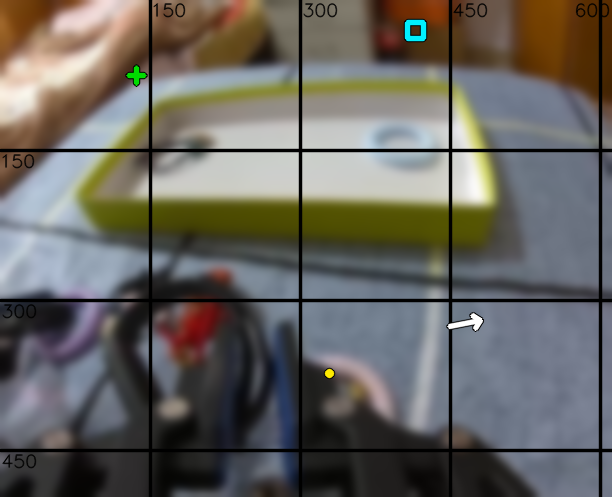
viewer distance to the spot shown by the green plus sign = 72.9 centimetres.
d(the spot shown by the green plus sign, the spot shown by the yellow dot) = 84.9 centimetres.
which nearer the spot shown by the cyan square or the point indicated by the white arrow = The point indicated by the white arrow.
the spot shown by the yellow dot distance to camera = 9.5 centimetres.
